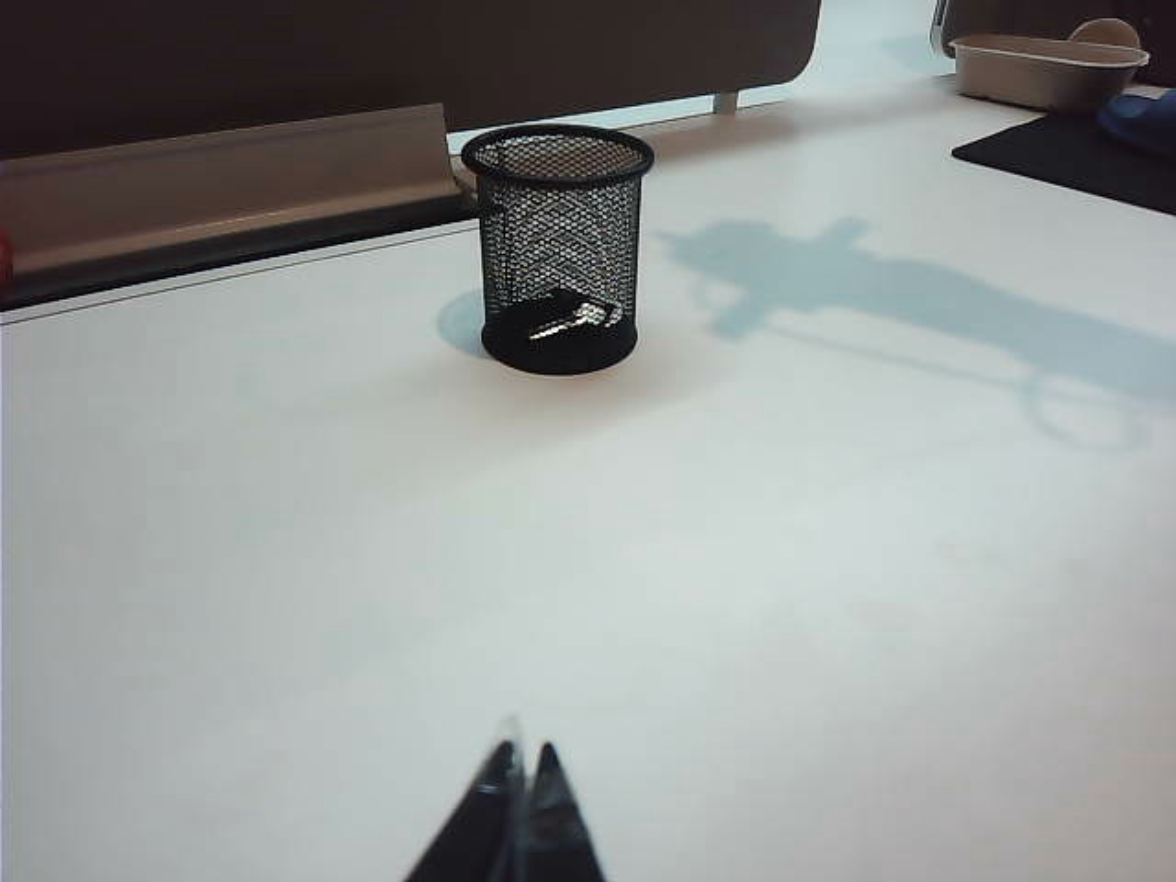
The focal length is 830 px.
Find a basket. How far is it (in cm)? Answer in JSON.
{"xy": [555, 248], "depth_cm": 38.7}
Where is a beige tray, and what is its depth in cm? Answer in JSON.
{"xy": [1048, 70], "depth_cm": 83.2}
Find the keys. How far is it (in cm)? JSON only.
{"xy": [572, 322], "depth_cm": 40.8}
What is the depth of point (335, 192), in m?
0.615
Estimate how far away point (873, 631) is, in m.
0.281
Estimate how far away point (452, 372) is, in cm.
41.6
